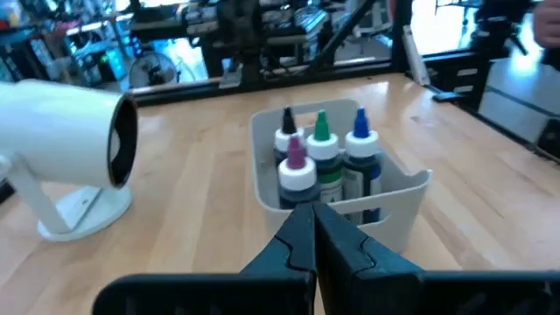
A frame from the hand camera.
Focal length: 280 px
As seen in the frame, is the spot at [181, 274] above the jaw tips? no
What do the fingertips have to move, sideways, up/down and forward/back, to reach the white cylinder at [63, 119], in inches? left by 8.6 inches, then up by 0.1 inches, then forward by 6.5 inches
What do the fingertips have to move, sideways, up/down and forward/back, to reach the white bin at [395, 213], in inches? right by 3.2 inches, then down by 2.4 inches, then forward by 4.0 inches
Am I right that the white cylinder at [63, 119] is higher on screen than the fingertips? yes
